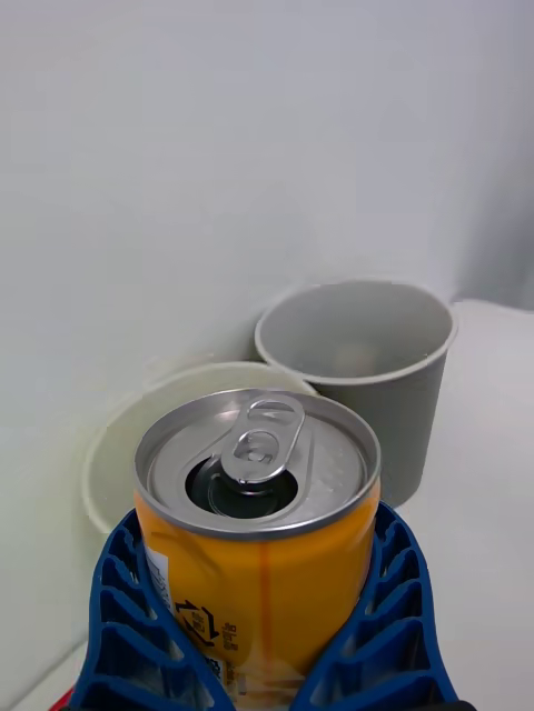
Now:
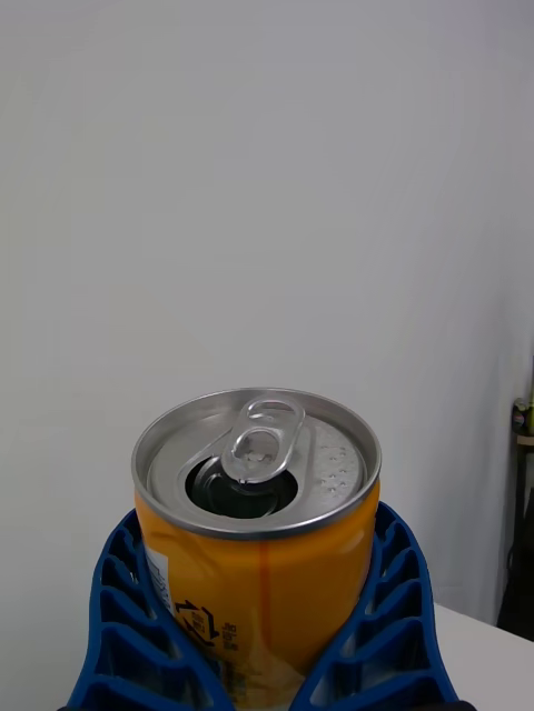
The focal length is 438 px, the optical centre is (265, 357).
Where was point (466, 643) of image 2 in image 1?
[492, 327]
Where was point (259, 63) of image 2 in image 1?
out of view
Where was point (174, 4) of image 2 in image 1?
out of view
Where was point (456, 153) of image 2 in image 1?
out of view
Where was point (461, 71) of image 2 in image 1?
out of view
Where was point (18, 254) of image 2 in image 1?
[234, 21]
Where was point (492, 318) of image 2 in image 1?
out of view
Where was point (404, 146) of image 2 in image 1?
out of view
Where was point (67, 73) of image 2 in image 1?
out of view
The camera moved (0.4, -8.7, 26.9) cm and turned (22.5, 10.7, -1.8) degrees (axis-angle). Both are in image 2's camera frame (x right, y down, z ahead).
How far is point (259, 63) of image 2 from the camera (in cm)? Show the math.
Same point in image 1: out of view, so can't triangulate
Depth by eye: about 28.1 cm
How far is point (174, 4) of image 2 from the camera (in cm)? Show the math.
Same point in image 1: out of view, so can't triangulate
Depth by eye: about 23.0 cm
